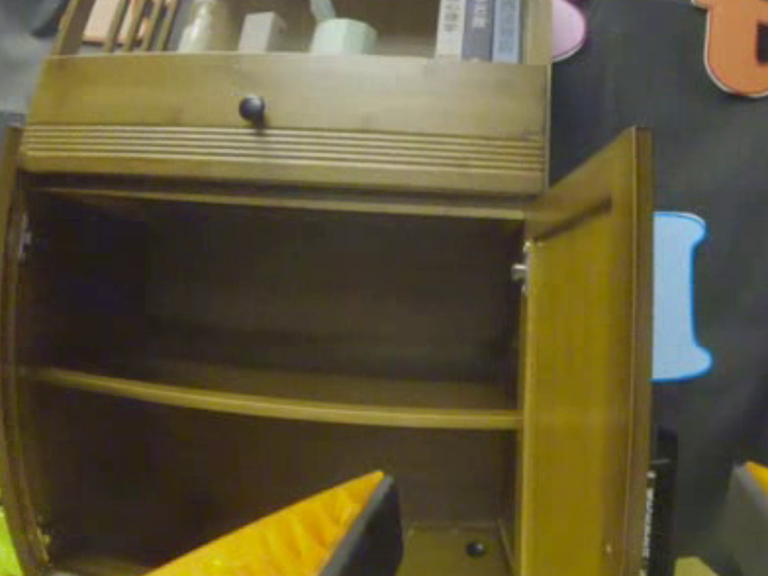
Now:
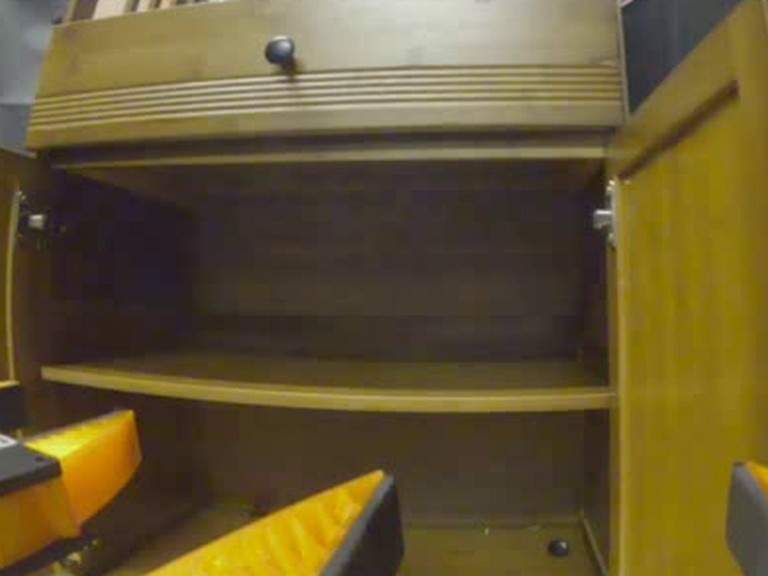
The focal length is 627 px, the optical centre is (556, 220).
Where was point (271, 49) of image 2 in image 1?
[243, 105]
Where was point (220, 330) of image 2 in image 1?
[175, 340]
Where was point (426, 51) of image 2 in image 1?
[377, 117]
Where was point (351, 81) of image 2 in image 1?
[311, 139]
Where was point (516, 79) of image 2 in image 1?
[453, 147]
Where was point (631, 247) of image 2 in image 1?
[539, 299]
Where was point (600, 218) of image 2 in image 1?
[517, 271]
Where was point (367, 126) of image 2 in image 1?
[324, 180]
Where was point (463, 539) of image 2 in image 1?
hidden
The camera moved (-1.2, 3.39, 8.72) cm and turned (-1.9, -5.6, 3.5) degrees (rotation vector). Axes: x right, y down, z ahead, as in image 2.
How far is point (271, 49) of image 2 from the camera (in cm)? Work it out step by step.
Match in image 1: (243, 105)
Lens distortion: too large to triangulate
Estimated depth ≈ 44.4 cm
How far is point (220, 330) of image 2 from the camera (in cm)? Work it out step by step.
Match in image 1: (175, 340)
Lens distortion: too large to triangulate
Estimated depth ≈ 71.6 cm
